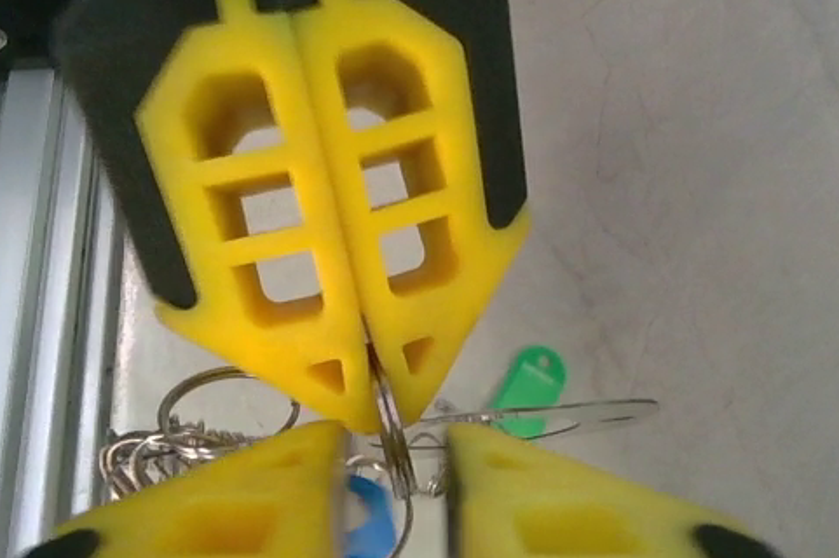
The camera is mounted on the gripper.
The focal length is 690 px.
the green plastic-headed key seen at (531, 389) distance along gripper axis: 15.2 cm
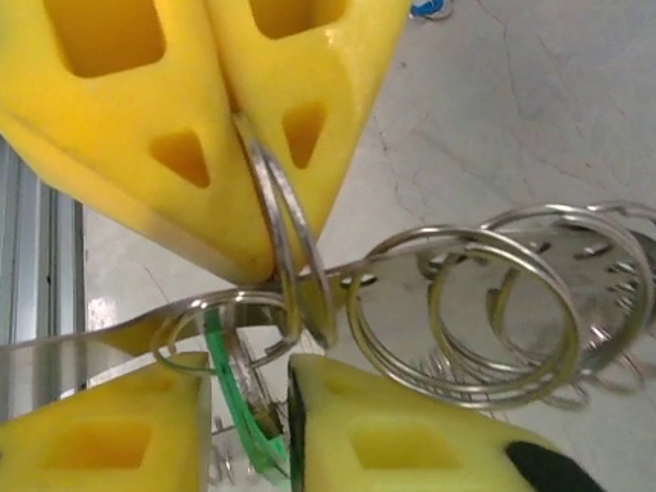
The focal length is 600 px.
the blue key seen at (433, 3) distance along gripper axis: 26.9 cm
